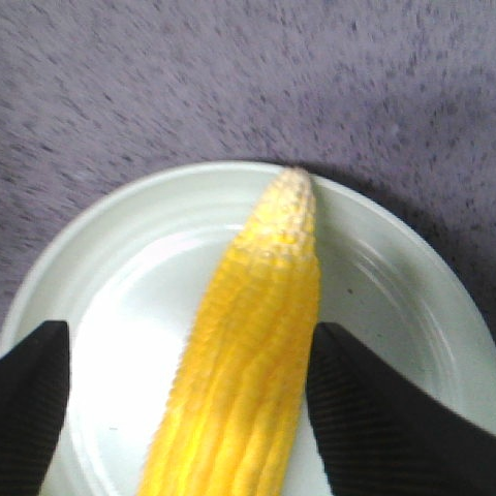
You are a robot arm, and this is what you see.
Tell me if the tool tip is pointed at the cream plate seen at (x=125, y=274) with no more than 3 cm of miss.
nope
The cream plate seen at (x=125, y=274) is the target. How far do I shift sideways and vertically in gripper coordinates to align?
Move 1.2 in left and 1.2 in down.
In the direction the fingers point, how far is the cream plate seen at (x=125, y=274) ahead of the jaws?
4.3 in more.
